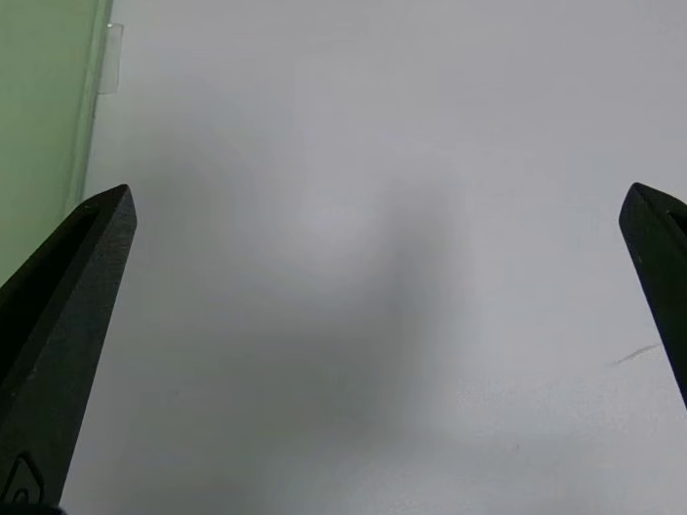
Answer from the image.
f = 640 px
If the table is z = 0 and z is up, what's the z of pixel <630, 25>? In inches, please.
0.0 inches
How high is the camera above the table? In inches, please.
8.7 inches
